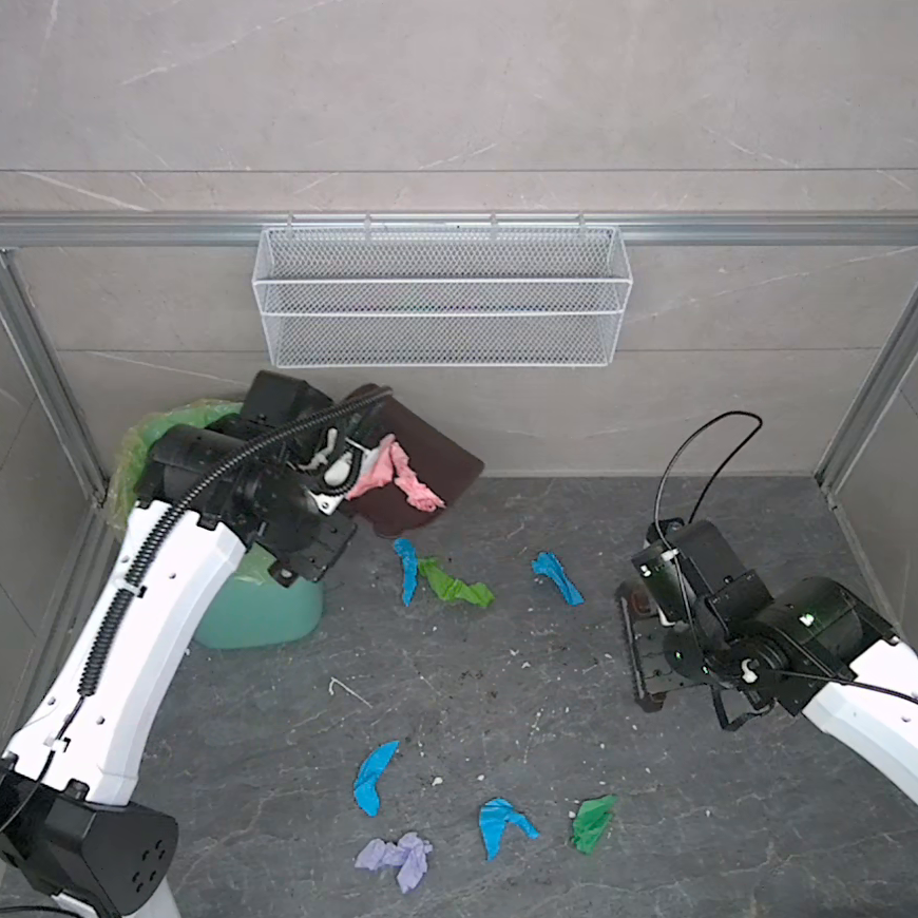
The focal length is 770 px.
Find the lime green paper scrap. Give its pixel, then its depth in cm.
(473, 592), 106.9 cm
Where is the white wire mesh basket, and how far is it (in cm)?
(324, 298), 91.3 cm
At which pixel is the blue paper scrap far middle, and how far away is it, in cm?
(548, 563), 110.7 cm
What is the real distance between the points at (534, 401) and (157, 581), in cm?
80.5
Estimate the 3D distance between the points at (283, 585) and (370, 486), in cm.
13.7
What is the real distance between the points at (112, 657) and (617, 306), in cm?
69.7
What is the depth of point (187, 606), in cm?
47.7
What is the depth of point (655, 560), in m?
0.58
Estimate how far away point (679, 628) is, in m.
0.65
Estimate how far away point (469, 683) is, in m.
1.00
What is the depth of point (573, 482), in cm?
124.0
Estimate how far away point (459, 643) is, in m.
1.04
